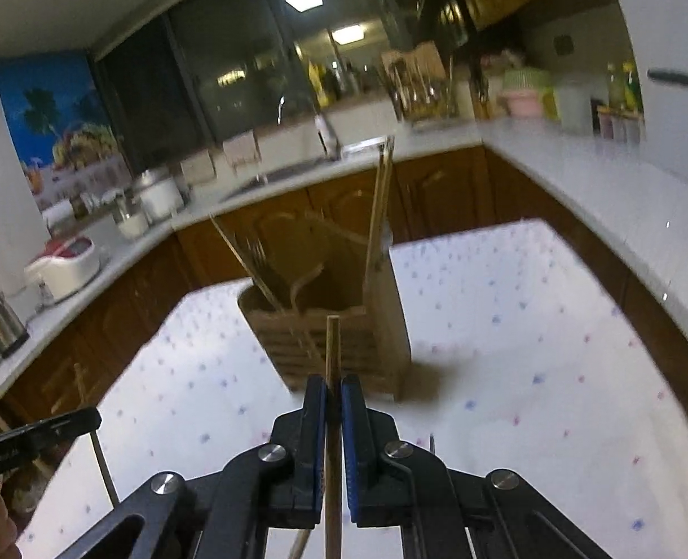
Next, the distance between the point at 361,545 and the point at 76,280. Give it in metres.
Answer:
1.329
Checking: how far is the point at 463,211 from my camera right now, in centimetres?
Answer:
127.3
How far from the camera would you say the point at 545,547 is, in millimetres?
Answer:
39
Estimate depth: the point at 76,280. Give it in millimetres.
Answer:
1029
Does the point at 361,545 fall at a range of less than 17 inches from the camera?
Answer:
yep
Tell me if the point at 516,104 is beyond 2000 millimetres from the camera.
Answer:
nope
